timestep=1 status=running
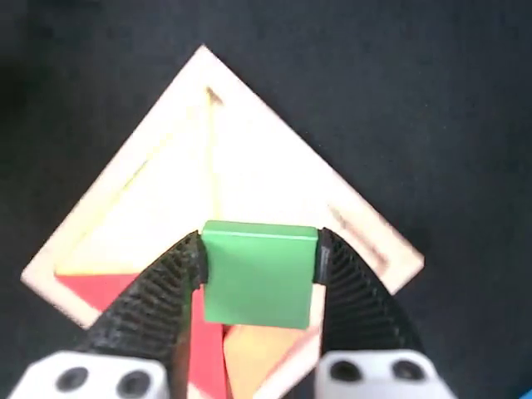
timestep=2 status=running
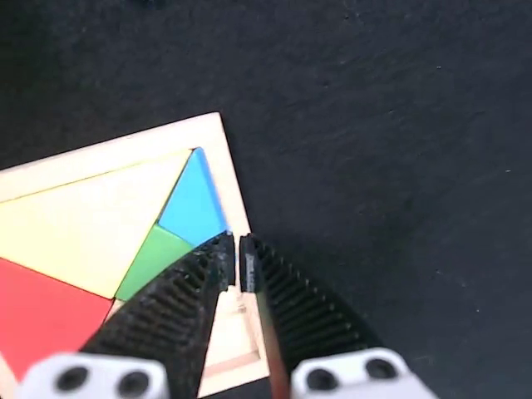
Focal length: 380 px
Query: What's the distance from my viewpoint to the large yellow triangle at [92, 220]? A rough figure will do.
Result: approx. 15 cm
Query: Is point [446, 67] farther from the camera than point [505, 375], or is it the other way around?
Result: point [505, 375]
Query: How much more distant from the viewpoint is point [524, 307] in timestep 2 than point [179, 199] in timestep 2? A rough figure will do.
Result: approx. 6 cm
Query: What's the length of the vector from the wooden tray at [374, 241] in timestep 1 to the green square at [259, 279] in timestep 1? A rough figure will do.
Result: approx. 6 cm
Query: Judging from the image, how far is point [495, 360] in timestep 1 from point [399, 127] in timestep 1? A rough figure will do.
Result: approx. 12 cm
